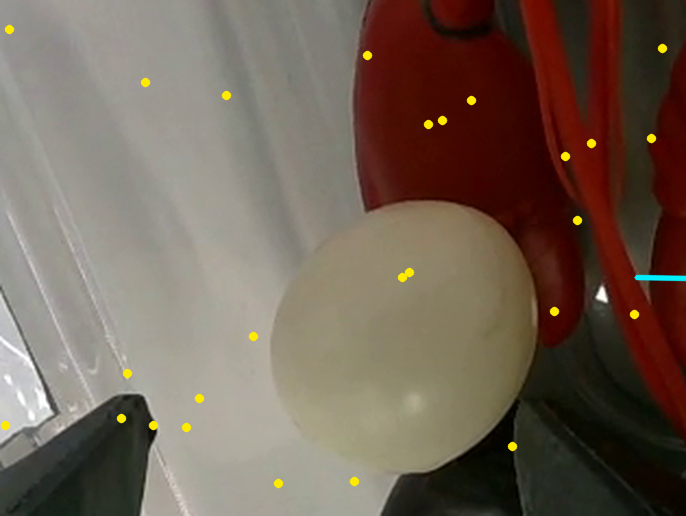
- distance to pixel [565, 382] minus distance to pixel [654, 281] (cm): 4.2
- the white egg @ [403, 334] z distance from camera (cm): 14.0
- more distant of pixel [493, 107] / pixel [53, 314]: pixel [53, 314]
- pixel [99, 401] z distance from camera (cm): 28.2
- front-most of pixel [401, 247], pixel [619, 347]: pixel [401, 247]
